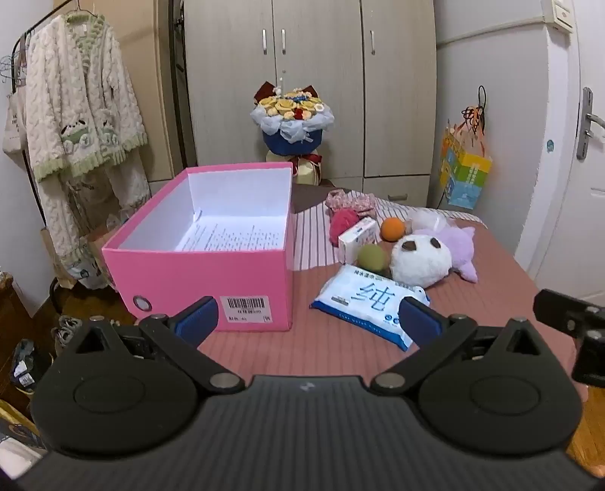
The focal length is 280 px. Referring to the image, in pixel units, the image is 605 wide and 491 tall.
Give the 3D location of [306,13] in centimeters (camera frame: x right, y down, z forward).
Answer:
(0.4, -84.8, 84.4)

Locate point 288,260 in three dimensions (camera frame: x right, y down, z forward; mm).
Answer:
(-17, 27, 283)

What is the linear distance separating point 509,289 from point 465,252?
0.311ft

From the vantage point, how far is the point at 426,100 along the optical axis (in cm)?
105.6

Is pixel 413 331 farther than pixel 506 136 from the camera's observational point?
No

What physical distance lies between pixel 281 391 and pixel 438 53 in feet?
4.73

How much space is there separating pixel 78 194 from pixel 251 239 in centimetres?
132.6

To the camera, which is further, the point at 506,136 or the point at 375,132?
the point at 375,132

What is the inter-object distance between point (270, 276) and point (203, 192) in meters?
0.32

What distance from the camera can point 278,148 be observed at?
0.87 metres

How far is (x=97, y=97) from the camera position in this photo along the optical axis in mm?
767

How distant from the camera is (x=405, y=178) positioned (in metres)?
1.23

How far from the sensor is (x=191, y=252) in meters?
0.24

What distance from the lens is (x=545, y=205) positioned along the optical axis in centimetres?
59.1

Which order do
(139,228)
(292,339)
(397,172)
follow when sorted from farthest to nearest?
1. (397,172)
2. (139,228)
3. (292,339)

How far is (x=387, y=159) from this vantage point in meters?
1.18

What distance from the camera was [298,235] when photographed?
484 millimetres

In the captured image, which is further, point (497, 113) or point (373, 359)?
point (497, 113)

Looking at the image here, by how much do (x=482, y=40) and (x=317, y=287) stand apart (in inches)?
39.57

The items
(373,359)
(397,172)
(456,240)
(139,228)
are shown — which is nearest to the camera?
(373,359)

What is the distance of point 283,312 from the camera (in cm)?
28.1

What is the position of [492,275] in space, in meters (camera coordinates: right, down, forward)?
(0.292, 0.066, 0.366)

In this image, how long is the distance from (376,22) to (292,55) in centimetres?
37.8
